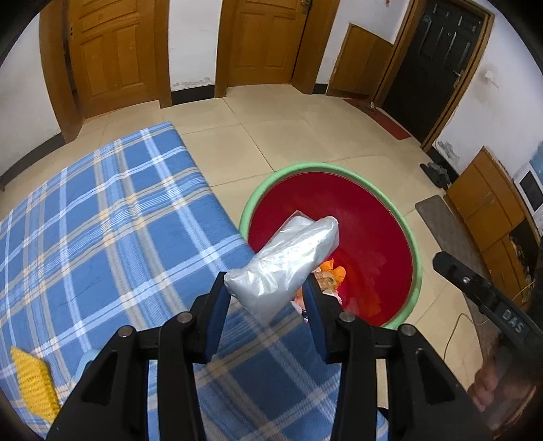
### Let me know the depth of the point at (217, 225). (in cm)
19.3 cm

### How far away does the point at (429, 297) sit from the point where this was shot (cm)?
76.9 cm

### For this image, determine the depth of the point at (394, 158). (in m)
1.384 m

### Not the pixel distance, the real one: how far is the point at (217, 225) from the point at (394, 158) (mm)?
1672 mm

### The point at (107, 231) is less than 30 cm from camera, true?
yes

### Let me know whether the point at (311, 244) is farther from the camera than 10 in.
no

